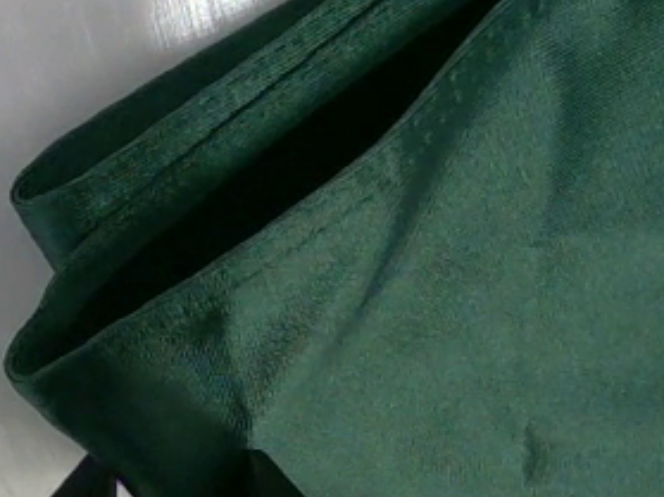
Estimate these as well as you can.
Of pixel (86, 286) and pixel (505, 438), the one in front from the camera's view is pixel (86, 286).
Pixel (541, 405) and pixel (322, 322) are two inches apart.
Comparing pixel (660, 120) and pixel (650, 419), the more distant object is pixel (650, 419).
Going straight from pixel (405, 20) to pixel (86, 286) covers two inches.
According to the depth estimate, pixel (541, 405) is seven inches from the camera.
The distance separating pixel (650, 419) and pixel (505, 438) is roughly one inch.
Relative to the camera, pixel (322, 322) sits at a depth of six inches.
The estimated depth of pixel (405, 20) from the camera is five inches.
